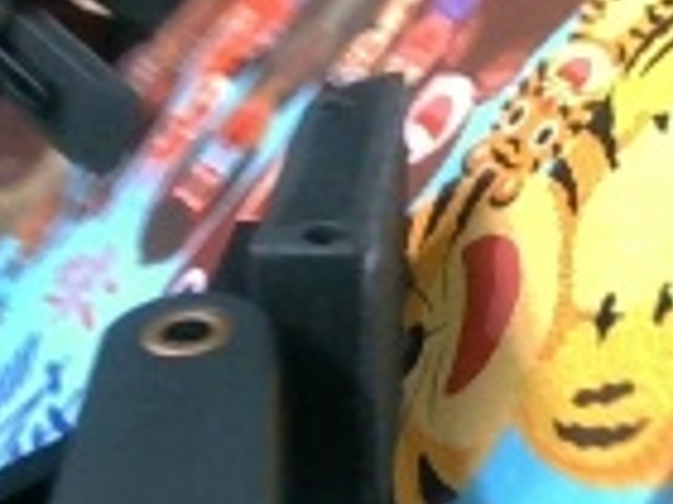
the book @ (636, 199) depth value:
9.7 cm
estimated depth of pixel (31, 501):
7.7 cm
pixel (415, 424) z-depth:
10.4 cm
estimated depth of pixel (290, 271):
7.9 cm
which farther pixel (362, 477) or pixel (98, 141):
pixel (98, 141)
more distant of pixel (540, 482) / pixel (12, 21):
pixel (12, 21)
estimated 3D distance, pixel (362, 477) to the book @ (636, 199):
3.6 cm
